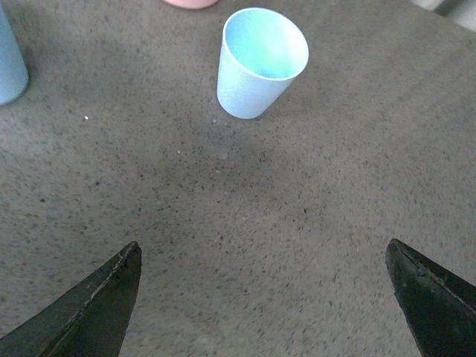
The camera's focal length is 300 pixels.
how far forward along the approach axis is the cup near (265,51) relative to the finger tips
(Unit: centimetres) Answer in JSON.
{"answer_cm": 24.0}
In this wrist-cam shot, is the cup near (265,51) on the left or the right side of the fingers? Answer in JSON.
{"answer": "right"}
